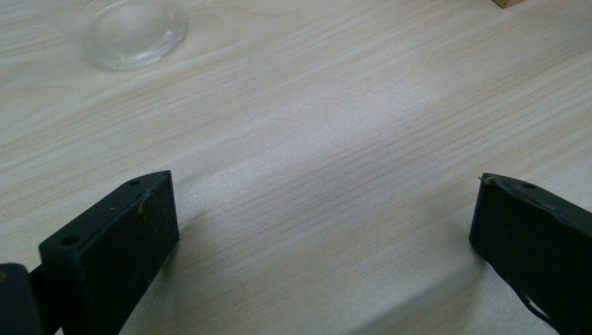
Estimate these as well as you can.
How far does the spot at (37,46) lie from the point of view of this shot? No need to be exact.
Answer: ~14 centimeters.
the spot at (271,260) or the spot at (62,28) nearer to camera
Answer: The spot at (271,260).
What is the depth value of the spot at (483,18)? No need to be exact.
Answer: ~14 centimeters.
Does the spot at (485,194) sit beyond the 3.5 centimeters mark from the camera?
Answer: Yes.
What's the z-distance of the spot at (331,31) from the camera? No need to be exact.
Answer: ~14 centimeters.
Find the depth of the spot at (207,95). No need to be exact.
Answer: ~12 centimeters.
